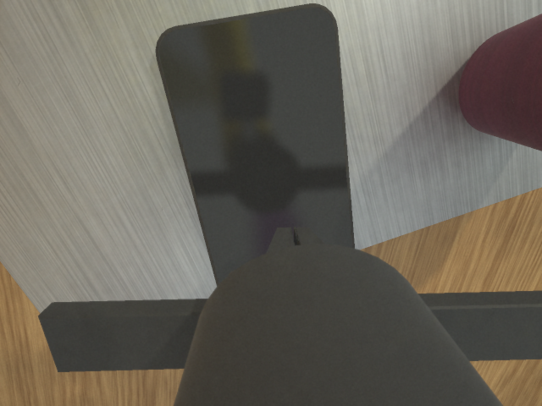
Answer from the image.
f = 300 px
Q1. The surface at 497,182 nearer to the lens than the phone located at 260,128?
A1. nope

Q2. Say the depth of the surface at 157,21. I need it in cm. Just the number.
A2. 12.5

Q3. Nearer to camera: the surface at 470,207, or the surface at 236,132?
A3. surface at 236,132

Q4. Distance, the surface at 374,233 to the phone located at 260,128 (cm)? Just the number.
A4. 8.7

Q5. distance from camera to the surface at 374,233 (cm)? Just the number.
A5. 16.6

